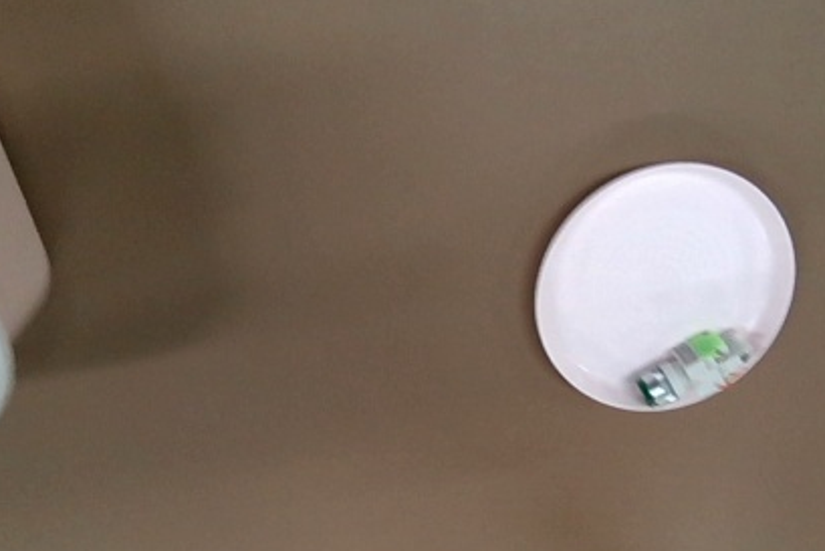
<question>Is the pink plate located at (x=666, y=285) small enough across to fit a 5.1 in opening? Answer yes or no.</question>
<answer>No</answer>
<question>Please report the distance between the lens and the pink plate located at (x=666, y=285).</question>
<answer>About 56.1 cm</answer>
